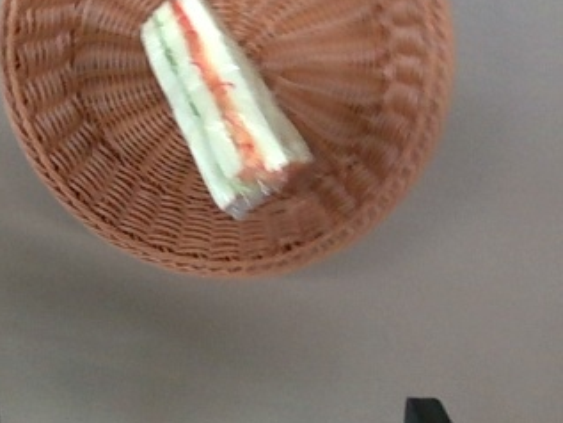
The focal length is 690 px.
farther from camera: the point at column 430, row 4 than the point at column 528, row 244? Write 1 for yes and 0 for no.

0

farther from camera: the point at column 155, row 20 than the point at column 453, row 263? Write 1 for yes and 0 for no.

0

Tell me the distance between the camera and the point at column 66, row 73. Round it.

Looks like 48 centimeters.

please estimate depth for the point at column 379, row 71
Round it.

48 centimeters, roughly.

So how far away from us is the point at column 297, row 116 in this picture? Round it.

About 49 centimeters from the camera.

Estimate the real-world distance between the point at column 430, row 4 and the point at column 528, row 244. Round it.

It comes to 21 centimeters.

